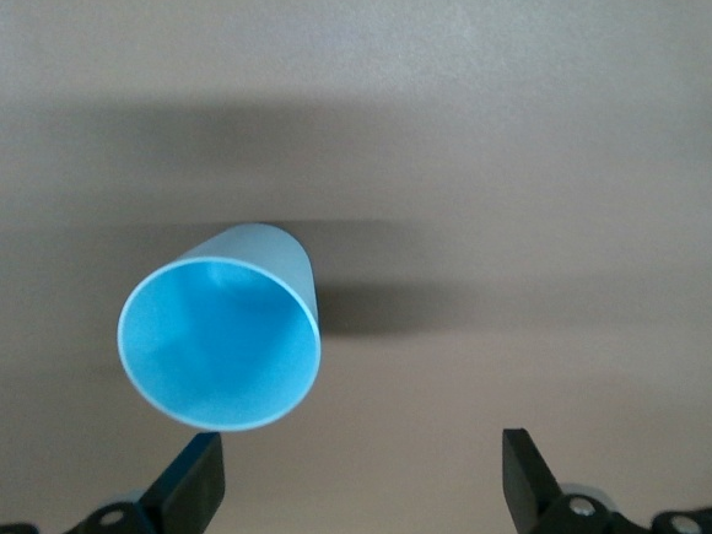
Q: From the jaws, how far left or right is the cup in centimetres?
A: Left by 7.6 centimeters.
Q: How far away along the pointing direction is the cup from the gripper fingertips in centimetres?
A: 7.3 centimeters.
